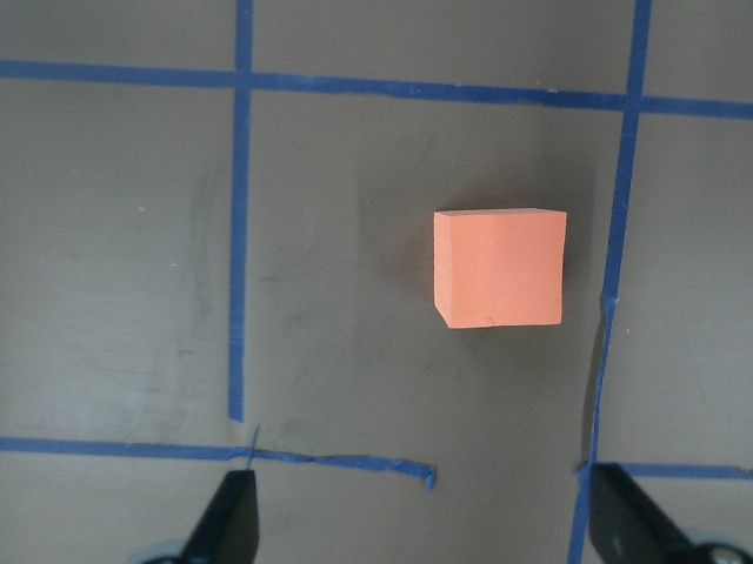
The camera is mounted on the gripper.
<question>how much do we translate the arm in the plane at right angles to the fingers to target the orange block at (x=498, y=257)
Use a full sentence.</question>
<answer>Getting the TCP in line with the orange block at (x=498, y=257) takes 1.9 in to the right and 2.3 in up.</answer>
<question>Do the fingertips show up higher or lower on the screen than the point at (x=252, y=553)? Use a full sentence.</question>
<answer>In the photo, the fingertips appear higher than the point at (x=252, y=553).</answer>
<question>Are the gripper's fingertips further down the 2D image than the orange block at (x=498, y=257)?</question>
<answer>Yes.</answer>
